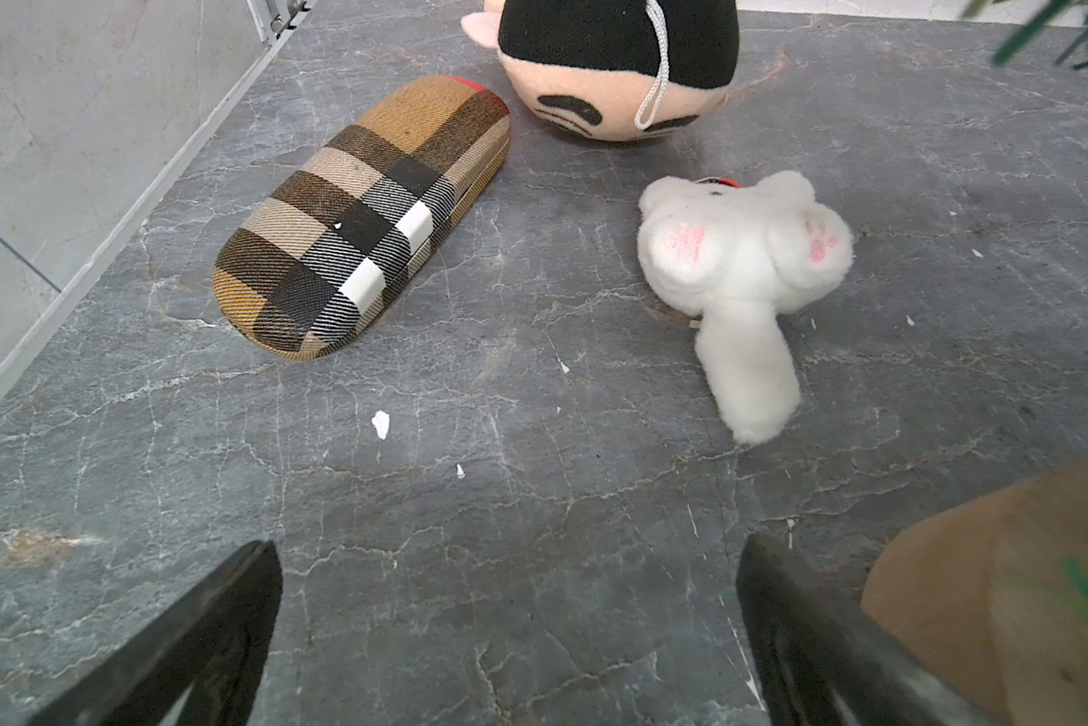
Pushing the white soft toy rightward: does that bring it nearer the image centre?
no
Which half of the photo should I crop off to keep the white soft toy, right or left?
left
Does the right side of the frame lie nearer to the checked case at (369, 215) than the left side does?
no
